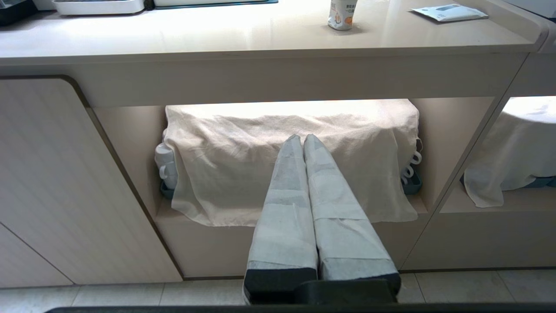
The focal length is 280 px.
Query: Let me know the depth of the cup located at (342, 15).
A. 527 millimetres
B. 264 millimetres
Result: A
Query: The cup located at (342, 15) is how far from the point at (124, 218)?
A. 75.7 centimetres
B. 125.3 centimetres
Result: A
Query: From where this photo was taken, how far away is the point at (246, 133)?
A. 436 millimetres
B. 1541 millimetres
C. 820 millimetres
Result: C
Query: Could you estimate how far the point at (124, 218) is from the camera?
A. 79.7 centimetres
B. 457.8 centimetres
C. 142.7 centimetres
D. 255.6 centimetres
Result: A
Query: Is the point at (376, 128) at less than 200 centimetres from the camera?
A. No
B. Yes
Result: B
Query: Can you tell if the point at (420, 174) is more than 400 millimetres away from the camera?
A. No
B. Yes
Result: B
